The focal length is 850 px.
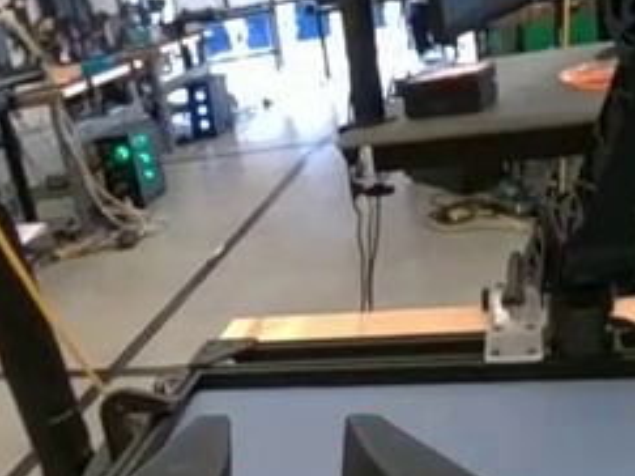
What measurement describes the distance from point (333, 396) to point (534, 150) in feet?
1.653

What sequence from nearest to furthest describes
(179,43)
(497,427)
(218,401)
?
1. (497,427)
2. (218,401)
3. (179,43)

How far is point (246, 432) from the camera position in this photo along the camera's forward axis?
29.42 inches

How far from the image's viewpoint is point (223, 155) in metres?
5.574

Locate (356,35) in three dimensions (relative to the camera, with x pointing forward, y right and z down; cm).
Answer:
(125.4, 5.1, -28.5)

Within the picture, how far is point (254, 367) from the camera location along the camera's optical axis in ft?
2.777

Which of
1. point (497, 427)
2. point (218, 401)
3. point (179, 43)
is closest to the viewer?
point (497, 427)

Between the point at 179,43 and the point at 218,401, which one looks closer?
the point at 218,401

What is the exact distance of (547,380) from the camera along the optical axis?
76.2cm

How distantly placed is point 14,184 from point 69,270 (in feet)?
2.978

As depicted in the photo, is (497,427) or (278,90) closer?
(497,427)

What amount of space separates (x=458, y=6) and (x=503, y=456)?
679 millimetres

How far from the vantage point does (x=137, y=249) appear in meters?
4.075

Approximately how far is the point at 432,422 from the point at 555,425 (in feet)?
0.318

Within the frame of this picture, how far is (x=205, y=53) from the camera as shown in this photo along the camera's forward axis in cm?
534.5

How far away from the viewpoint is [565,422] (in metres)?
0.692

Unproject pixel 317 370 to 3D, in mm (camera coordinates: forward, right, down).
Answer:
(820, -1, 129)

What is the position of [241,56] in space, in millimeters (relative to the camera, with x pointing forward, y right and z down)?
(5355, -484, -1114)

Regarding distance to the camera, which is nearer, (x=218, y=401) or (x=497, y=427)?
(x=497, y=427)

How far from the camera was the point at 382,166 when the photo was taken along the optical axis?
1.234 metres

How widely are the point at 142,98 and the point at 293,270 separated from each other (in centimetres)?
227.3

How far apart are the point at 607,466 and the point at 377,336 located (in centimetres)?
29.6

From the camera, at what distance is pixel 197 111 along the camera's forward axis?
17.915 ft
